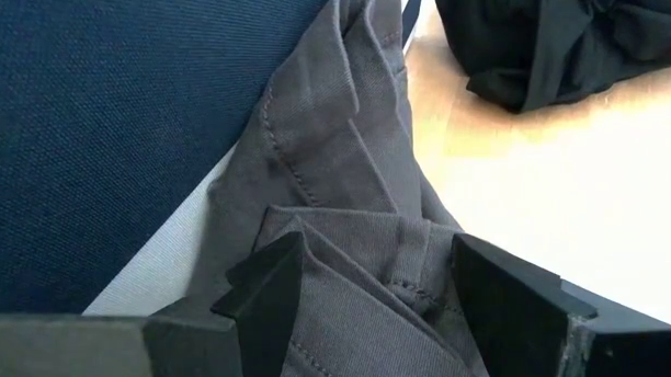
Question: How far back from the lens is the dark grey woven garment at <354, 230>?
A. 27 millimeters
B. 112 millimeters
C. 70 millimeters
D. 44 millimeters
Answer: B

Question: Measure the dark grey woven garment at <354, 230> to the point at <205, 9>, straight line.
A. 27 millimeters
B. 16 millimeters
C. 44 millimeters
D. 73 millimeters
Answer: D

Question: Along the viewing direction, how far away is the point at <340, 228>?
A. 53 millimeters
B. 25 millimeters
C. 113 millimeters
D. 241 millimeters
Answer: C

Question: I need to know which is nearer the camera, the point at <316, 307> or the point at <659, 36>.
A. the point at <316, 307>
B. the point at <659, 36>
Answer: A

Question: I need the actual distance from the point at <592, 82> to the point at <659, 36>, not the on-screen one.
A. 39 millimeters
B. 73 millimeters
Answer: A

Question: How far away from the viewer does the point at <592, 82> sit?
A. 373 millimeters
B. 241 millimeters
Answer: B

